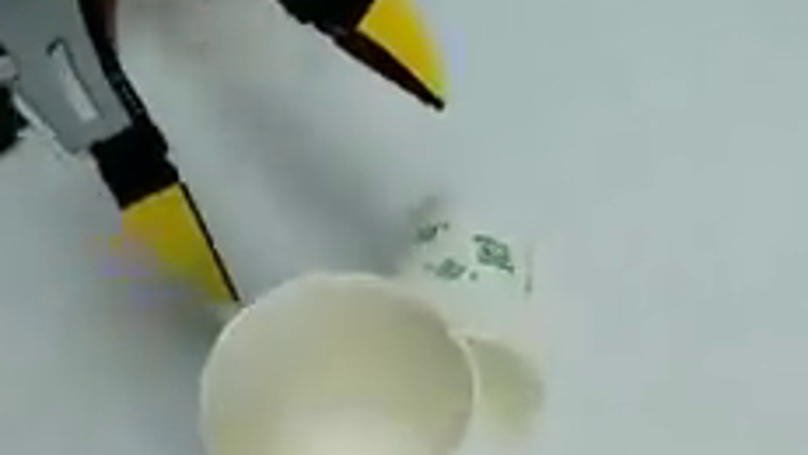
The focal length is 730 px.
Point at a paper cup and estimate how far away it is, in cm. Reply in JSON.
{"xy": [337, 379], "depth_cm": 21.8}
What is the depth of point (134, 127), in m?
0.214
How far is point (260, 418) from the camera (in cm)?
20.7
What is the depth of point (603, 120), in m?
0.401
